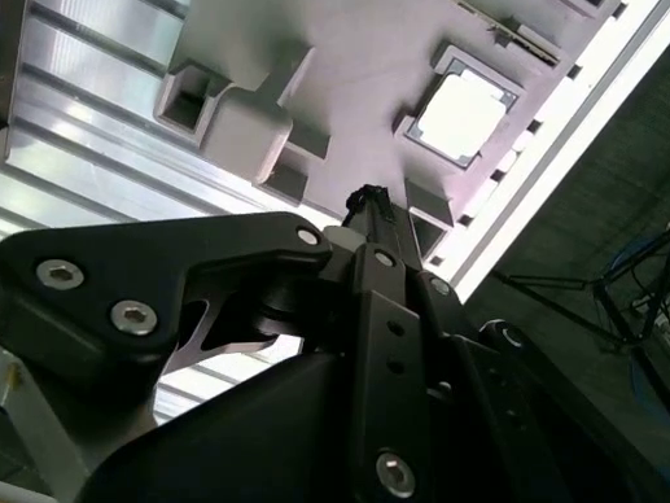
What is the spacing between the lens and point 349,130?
0.34 metres

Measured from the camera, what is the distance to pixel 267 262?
0.10 meters

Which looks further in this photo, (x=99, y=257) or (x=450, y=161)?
(x=450, y=161)

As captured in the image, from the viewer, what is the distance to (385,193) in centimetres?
17.2

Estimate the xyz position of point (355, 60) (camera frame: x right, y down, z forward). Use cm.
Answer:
(1.3, -11.7, 31.5)

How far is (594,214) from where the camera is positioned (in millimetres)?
1273

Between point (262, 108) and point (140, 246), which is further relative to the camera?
point (262, 108)

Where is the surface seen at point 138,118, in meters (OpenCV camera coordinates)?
(-0.134, -0.090, 0.350)

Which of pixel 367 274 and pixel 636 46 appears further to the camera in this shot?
pixel 636 46

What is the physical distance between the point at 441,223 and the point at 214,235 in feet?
0.79

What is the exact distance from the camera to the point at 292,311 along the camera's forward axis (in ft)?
0.38

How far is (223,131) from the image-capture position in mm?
198

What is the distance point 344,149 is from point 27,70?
213 mm

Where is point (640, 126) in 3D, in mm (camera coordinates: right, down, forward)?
(697, -285, 1150)

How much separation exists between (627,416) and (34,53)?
1842mm

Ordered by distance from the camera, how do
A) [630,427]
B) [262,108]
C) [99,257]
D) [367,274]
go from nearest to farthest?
[99,257], [367,274], [262,108], [630,427]

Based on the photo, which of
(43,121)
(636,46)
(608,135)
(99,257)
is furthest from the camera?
(608,135)

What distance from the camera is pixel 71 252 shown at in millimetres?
82

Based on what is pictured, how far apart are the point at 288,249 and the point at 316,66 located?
0.24 m

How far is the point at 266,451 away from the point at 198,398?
1.478 ft

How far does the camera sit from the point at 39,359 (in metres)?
0.07

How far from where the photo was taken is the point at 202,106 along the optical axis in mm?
302

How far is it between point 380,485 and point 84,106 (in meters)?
0.36
